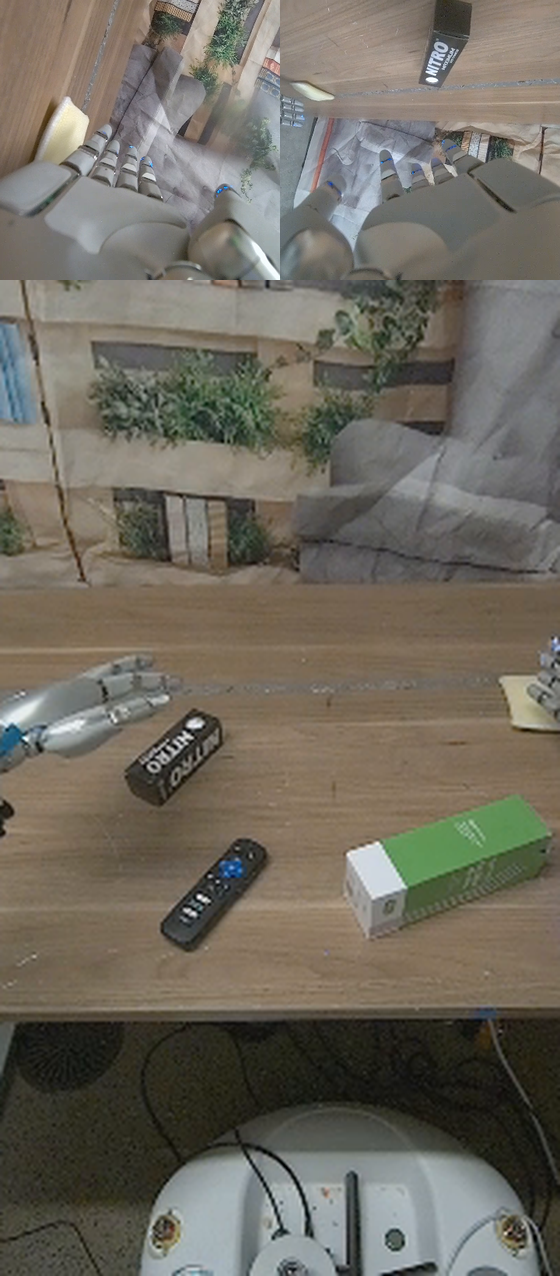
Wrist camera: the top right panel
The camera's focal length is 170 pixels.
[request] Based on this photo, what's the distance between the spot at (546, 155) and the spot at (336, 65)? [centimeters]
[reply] ~61.2 cm
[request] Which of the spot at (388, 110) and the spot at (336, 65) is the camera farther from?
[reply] the spot at (388, 110)
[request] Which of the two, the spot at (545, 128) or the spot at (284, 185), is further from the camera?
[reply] the spot at (284, 185)
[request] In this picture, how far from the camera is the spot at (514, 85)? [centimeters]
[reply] ~35.9 cm
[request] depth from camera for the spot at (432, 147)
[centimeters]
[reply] ~66.5 cm
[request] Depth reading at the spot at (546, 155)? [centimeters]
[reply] ~52.9 cm
